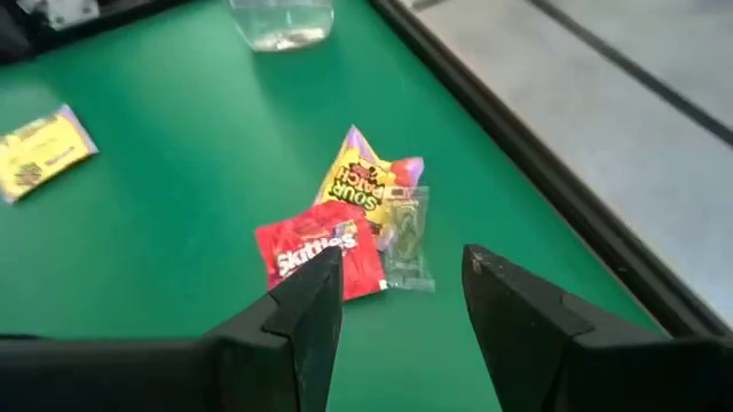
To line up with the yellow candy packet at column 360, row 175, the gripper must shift left.
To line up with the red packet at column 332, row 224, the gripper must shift left.
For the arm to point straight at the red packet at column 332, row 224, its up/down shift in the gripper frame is 0.050 m down.
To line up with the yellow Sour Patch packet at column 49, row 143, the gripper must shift left.
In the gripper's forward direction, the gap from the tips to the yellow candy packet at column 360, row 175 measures 0.169 m.
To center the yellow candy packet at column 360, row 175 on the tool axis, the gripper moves 0.015 m left and 0.022 m down.
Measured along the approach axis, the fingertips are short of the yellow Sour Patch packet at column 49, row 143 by 0.242 m.
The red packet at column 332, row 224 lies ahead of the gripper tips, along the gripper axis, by 0.144 m.
